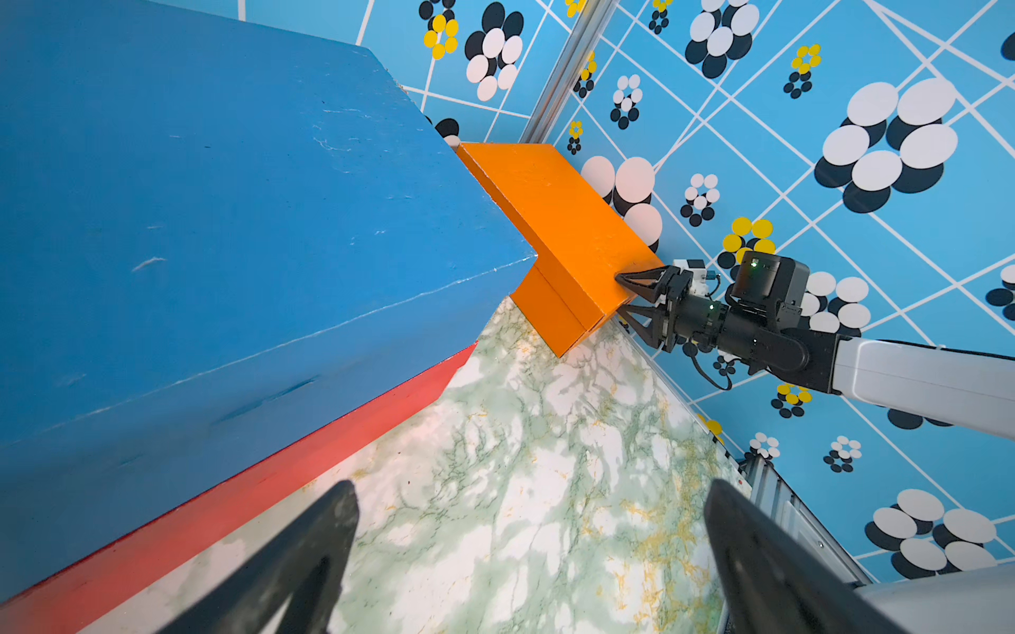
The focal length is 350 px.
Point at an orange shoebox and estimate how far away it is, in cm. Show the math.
Location: (569, 296)
Edges: (466, 143), (613, 312)
Apparent size = sqrt((613 - 466)^2 + (312 - 143)^2) = 224 px
True size: about 33.5 cm
Distance = focal length * true size / apparent size = 350 * 33.5 / 224 = 52.3 cm
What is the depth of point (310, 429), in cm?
22.8
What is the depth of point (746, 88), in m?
0.54
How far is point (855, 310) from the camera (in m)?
0.52
